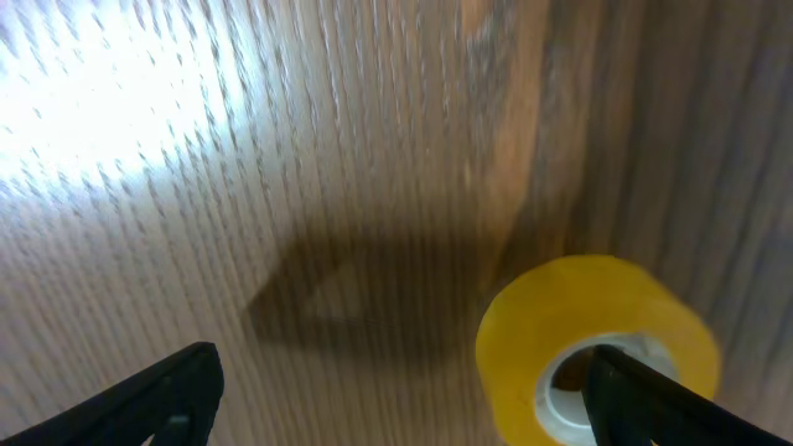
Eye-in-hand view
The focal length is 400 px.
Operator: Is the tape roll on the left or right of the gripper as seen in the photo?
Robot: right
